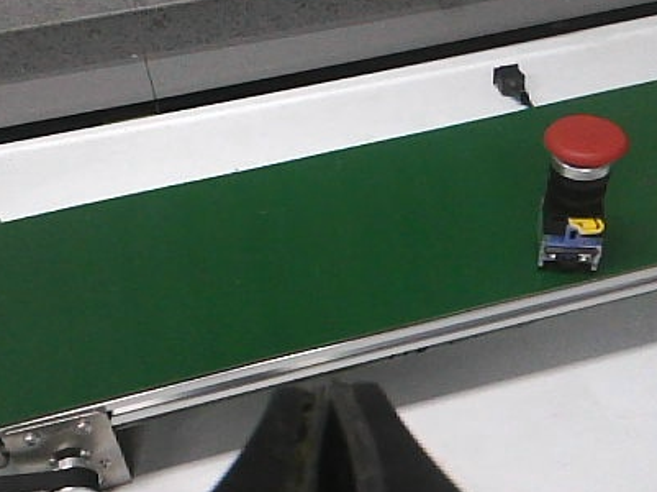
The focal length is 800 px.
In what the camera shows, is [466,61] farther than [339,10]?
Yes

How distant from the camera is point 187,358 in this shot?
402 millimetres

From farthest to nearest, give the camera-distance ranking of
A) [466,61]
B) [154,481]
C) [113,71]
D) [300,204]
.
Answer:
[466,61] > [113,71] > [300,204] > [154,481]

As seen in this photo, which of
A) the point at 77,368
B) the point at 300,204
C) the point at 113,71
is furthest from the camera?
the point at 113,71

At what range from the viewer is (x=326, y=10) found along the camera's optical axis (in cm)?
63.6

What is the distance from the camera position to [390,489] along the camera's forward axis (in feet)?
0.282

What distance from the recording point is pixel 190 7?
606 mm

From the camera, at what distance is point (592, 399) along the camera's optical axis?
1.476 feet

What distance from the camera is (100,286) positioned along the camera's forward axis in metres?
0.441

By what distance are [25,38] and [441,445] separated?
417 millimetres

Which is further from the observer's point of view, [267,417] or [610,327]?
[610,327]

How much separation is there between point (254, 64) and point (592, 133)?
13.37 inches

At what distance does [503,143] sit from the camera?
502 mm

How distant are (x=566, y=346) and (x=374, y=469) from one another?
40.9 cm

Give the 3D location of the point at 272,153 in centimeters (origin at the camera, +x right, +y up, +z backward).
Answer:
(-4.3, 7.2, -62.3)

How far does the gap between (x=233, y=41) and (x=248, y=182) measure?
0.193 metres

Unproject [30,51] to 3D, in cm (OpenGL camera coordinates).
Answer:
(-22.2, 14.5, -60.2)

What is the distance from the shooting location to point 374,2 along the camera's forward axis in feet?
2.105

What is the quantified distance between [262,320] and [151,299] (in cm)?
6.4

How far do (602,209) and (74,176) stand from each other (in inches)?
15.47

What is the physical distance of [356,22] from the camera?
0.652 meters

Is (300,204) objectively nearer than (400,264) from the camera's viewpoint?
No

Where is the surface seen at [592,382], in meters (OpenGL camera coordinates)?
(0.149, -0.077, -0.457)
